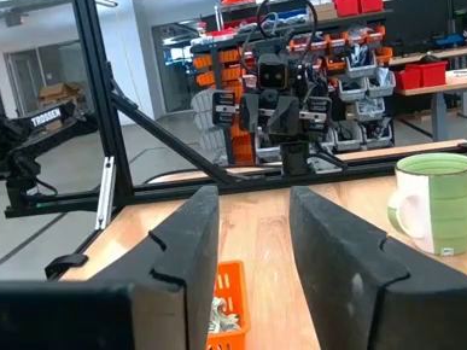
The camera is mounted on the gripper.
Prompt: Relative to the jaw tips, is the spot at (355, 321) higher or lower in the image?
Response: The spot at (355, 321) is lower in the image.

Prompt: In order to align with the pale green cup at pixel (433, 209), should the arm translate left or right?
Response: Horizontally, the pale green cup at pixel (433, 209) is offset from the gripper to the right.

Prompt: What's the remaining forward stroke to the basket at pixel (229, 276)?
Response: In the pointing direction, the distance still to close between the jaws and the basket at pixel (229, 276) is 9.1 in.

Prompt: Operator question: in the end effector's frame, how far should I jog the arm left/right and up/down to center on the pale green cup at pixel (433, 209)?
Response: To center the pale green cup at pixel (433, 209) on the tool axis, the gripper moves 9.1 in right and 6.7 in down.

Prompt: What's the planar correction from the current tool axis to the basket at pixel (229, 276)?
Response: To center the basket at pixel (229, 276) on the tool axis, the gripper moves 0.2 in right and 8.7 in down.

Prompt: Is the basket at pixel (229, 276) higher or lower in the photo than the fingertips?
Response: The basket at pixel (229, 276) is lower in the photo.

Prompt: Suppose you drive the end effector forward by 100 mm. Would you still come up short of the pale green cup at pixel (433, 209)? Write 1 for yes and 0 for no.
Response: 1

